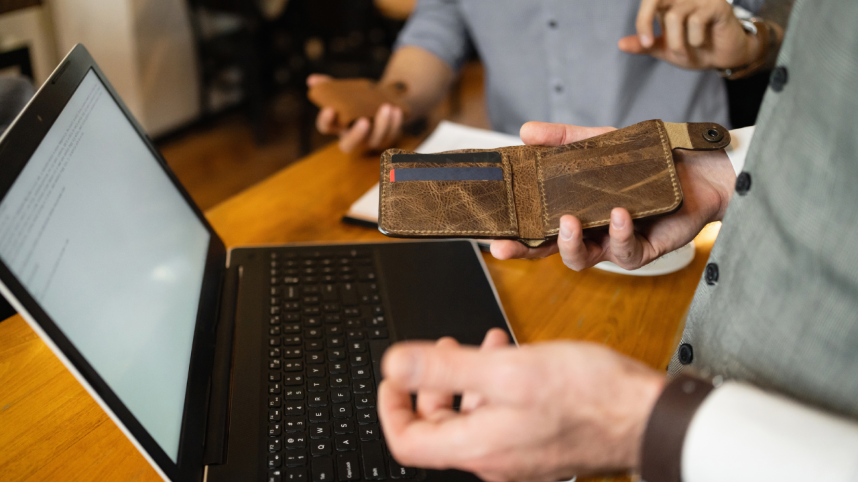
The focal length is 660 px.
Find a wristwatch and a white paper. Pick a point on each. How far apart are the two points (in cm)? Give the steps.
Wristwatch: at (763, 53), depth ≈ 67.0 cm
White paper: at (438, 145), depth ≈ 72.4 cm
Offset across the image ≈ 33.8 cm
Depth offset = 72.4 − 67.0 = 5.4 cm
Straight-line distance = √(offset across the image² + depth offset²) = √(33.8² + 5.4²) = 34.2 cm
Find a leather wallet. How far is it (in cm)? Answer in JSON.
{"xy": [538, 185], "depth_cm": 46.4}
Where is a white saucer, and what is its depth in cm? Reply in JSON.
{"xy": [656, 264], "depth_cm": 56.1}
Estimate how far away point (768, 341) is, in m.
0.359
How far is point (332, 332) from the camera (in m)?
0.478
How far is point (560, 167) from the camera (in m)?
0.463
